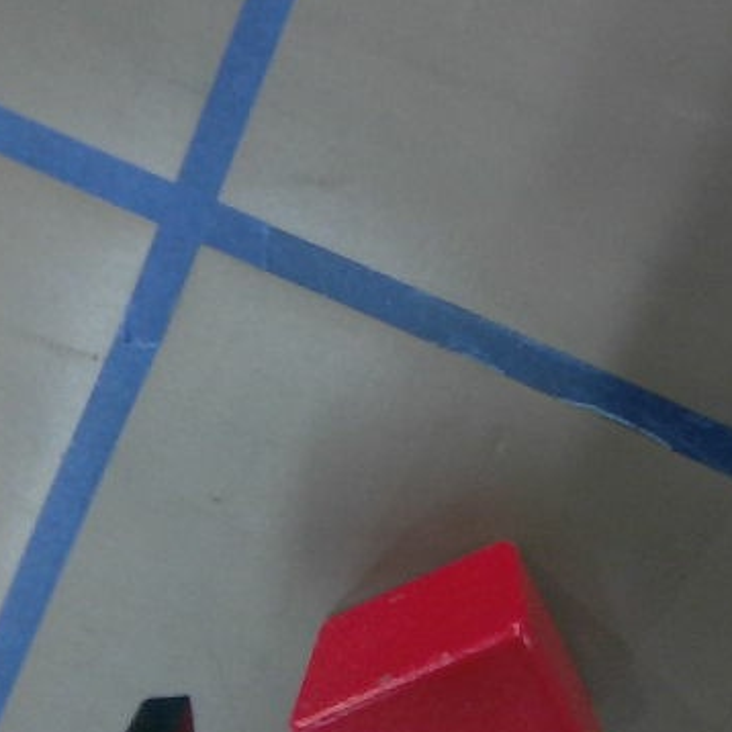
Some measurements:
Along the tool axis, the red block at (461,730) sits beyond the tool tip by 1.2 cm.
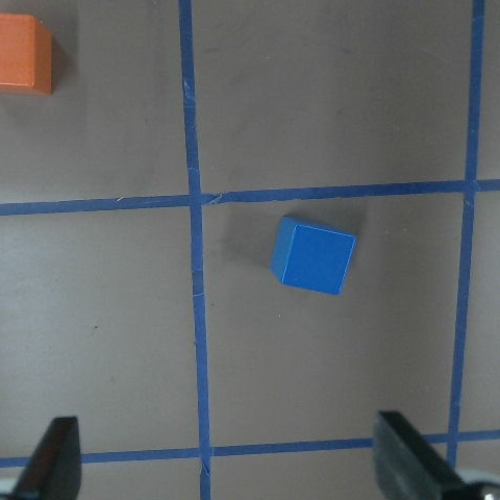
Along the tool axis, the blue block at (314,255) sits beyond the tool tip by 21.8 cm.
